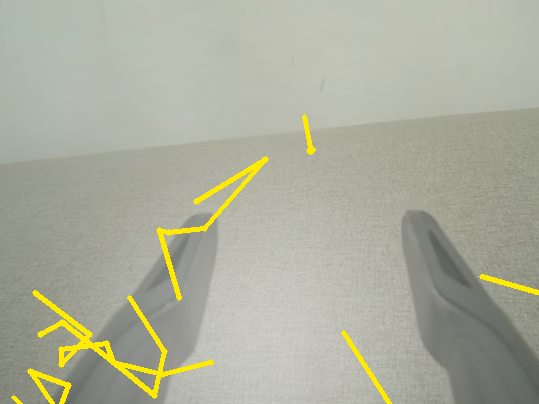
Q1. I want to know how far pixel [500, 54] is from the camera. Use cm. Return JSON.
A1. {"answer_cm": 54.0}

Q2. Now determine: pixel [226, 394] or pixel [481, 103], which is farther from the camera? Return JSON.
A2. {"answer": "pixel [481, 103]"}

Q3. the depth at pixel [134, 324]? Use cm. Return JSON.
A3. {"answer_cm": 8.3}

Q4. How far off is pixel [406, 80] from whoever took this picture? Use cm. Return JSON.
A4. {"answer_cm": 58.5}

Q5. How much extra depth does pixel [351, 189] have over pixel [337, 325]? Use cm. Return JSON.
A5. {"answer_cm": 10.3}

